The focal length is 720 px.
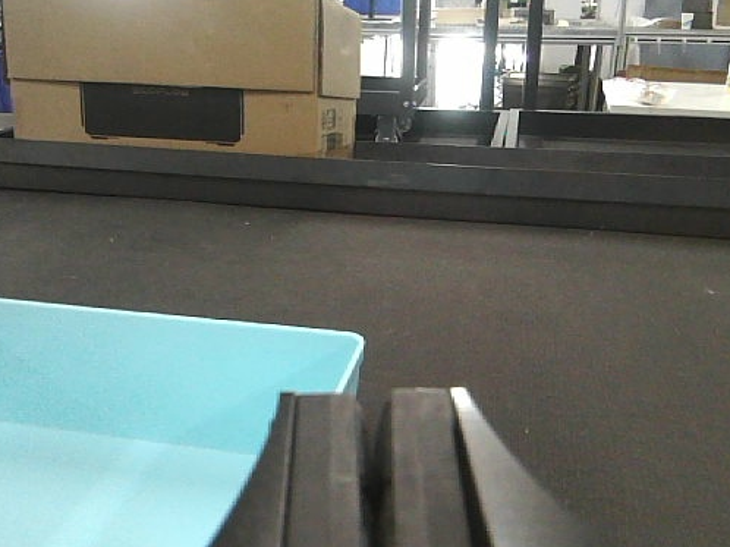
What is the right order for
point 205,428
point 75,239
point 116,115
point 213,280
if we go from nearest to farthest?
1. point 205,428
2. point 213,280
3. point 75,239
4. point 116,115

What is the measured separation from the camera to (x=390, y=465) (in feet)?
0.31

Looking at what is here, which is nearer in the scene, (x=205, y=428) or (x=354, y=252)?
(x=205, y=428)

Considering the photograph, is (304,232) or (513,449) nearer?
(513,449)

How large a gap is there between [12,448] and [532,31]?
1.70m

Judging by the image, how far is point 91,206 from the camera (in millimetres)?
1030

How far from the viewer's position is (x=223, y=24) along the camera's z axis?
98.3cm

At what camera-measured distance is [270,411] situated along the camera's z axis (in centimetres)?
49.9

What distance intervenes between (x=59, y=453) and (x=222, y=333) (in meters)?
0.15

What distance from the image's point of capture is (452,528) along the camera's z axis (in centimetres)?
8.5

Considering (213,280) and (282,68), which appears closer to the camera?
(213,280)

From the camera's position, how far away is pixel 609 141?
173.3 centimetres

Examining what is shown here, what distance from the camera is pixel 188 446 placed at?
518 mm

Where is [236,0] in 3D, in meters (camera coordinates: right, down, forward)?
(-0.174, -0.370, 0.970)

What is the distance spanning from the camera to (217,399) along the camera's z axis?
1.655 ft

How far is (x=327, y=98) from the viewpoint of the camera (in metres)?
1.04

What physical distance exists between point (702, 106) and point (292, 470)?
7.333 feet

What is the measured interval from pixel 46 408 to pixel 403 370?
27.8 cm

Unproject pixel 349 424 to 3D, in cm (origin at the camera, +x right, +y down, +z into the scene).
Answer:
(-0.2, 2.1, 10.2)

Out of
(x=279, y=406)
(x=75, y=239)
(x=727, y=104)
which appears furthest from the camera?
(x=727, y=104)

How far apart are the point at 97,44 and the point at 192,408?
716mm

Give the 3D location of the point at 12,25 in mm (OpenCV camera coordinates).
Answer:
(-508, -358, 1038)

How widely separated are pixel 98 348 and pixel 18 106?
28.72 inches
